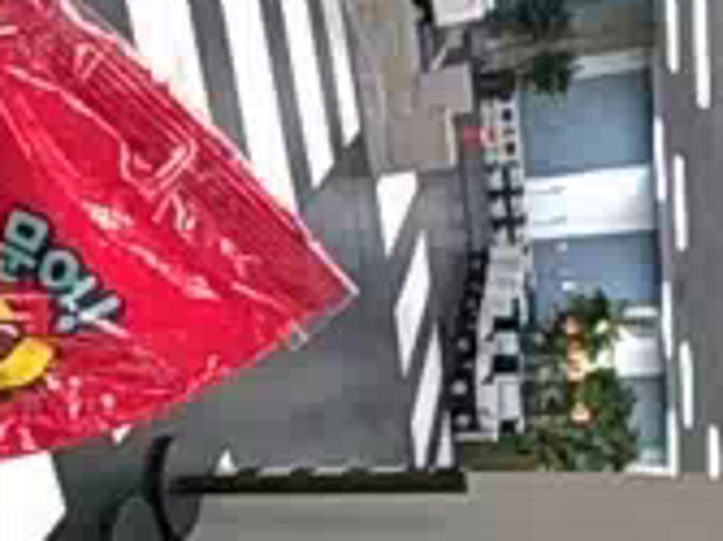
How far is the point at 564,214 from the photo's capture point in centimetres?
1449.4

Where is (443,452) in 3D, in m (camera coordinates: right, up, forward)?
(0.698, -1.653, 8.785)

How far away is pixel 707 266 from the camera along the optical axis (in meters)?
10.447

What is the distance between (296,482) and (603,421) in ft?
26.460

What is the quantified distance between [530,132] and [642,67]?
5.428 feet

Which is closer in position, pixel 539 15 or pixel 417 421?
pixel 417 421

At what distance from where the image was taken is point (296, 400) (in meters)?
4.342

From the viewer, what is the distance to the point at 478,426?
31.423ft

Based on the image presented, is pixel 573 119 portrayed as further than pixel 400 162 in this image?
Yes

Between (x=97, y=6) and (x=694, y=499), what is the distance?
221.0 cm

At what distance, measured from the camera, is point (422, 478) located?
273.0 cm

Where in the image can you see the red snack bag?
(119,188)

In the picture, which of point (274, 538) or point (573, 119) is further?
point (573, 119)

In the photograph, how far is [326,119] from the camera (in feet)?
17.575

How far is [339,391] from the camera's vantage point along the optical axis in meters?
5.176

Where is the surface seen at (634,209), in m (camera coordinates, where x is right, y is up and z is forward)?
(3.697, 0.839, 14.200)

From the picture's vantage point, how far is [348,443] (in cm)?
530.5

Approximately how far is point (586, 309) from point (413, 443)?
13.445 feet
